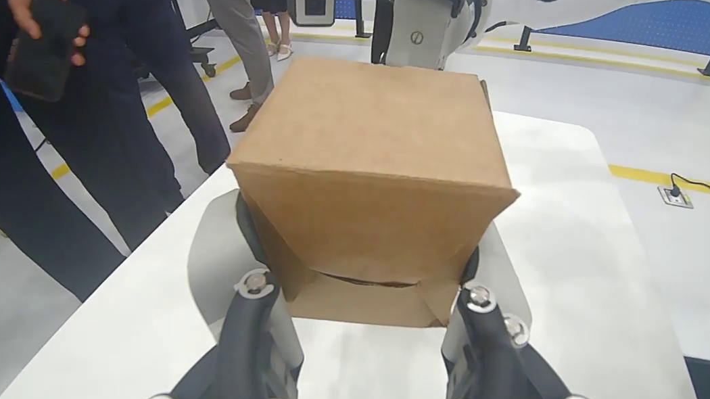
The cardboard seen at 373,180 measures 3.0 inches across.
